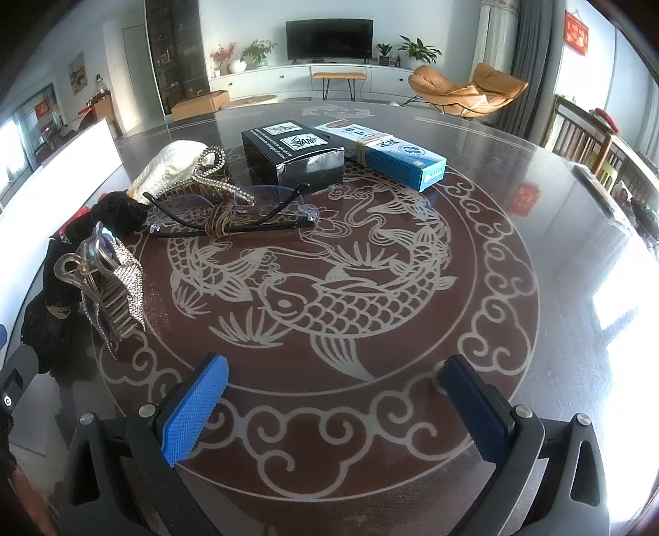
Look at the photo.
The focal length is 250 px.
1. State how much farther from the camera the point at x=491, y=102 is than the point at x=479, y=154.
98.0 centimetres
2. State how much farther from the camera the point at x=478, y=126 is than the point at x=274, y=144.
17.6 centimetres
3. State how much farther from the camera the point at x=446, y=298 is than the point at x=400, y=415.
3.7 centimetres
4. How far would I have to move to get from the point at x=400, y=415 to the point at x=274, y=144 in a straight line?
21.2 centimetres
